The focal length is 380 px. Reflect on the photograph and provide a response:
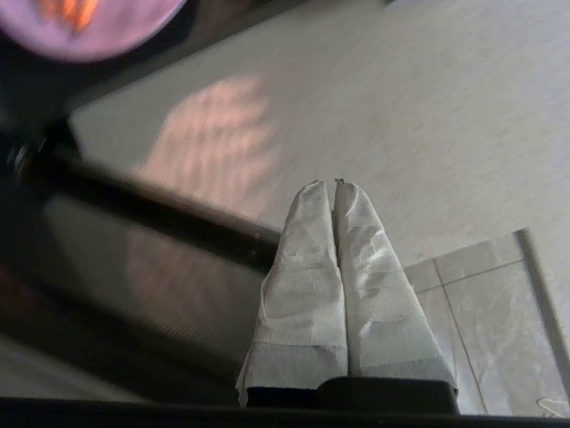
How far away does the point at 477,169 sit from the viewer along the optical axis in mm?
350

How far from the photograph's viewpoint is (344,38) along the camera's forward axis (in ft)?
1.17

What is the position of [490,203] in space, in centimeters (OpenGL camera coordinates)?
(19.1, 1.0, -35.1)

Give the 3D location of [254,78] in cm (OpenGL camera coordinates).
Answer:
(-3.0, 13.3, -37.5)

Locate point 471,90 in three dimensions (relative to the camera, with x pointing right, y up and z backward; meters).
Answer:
(0.170, 0.113, -0.343)

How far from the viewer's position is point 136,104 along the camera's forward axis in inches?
15.62

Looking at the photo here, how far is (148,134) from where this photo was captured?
0.40 metres

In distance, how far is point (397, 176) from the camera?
0.36 meters

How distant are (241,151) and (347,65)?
0.13 m

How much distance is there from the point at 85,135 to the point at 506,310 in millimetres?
463

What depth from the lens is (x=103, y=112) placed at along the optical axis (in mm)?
402

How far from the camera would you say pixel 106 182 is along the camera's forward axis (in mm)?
405

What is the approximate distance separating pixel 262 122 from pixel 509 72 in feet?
0.76

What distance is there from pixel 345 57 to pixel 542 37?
6.82 inches

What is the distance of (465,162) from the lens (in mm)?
351

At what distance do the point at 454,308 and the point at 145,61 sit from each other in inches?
14.47

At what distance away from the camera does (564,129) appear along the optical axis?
33.5cm

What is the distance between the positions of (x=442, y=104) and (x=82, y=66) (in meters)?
0.34
